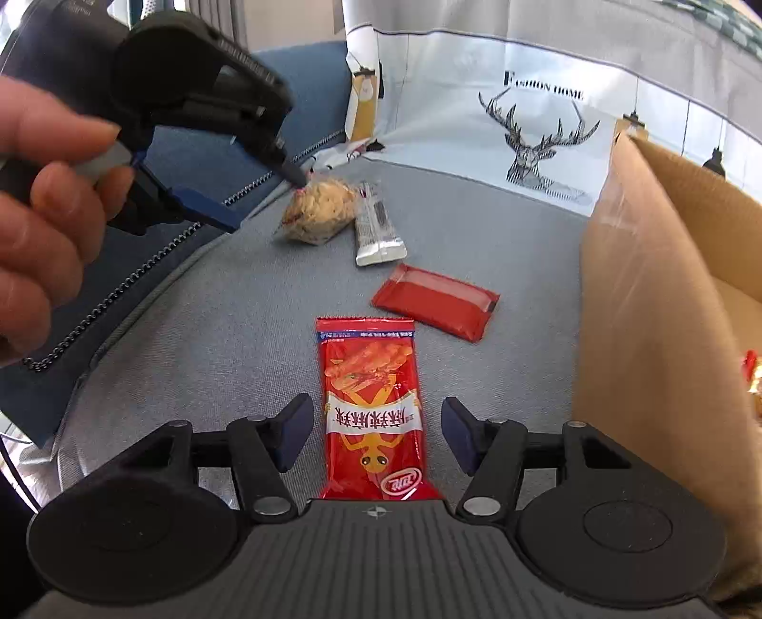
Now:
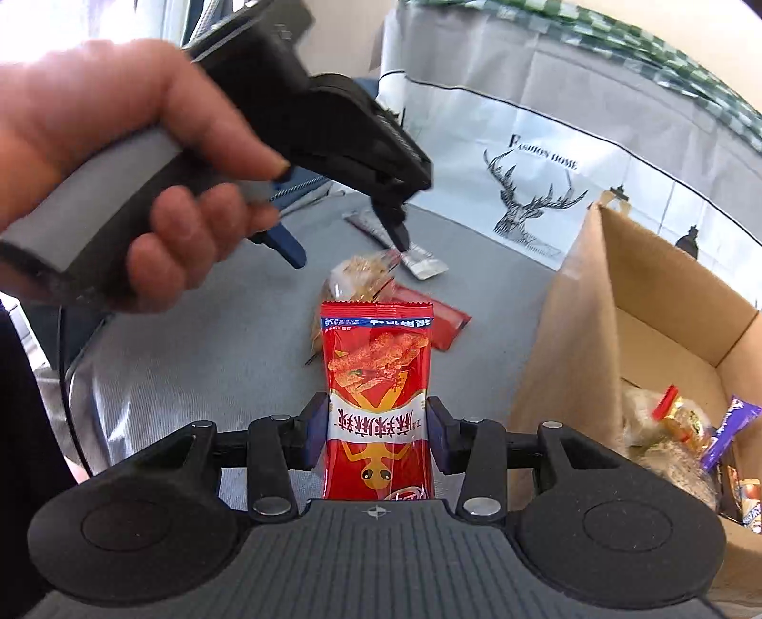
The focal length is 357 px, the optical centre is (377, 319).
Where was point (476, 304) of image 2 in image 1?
[505, 274]
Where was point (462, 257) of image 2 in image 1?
[478, 217]
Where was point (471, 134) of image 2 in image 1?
[459, 78]
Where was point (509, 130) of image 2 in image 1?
[501, 67]
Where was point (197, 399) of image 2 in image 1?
hidden
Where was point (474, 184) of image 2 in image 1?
[474, 131]
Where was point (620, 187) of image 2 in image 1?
[634, 113]
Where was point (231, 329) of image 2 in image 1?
[217, 366]
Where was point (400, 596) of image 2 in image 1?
on the gripper
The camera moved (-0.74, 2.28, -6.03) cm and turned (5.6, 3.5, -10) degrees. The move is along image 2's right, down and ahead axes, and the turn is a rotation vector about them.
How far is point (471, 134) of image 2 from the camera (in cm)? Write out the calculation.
In image 1: (459, 78)
Lens distortion: too large to triangulate
Depth ~ 55.3 cm
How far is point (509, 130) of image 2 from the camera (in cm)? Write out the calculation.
In image 1: (501, 67)
Lens distortion: too large to triangulate
Depth ~ 52.9 cm
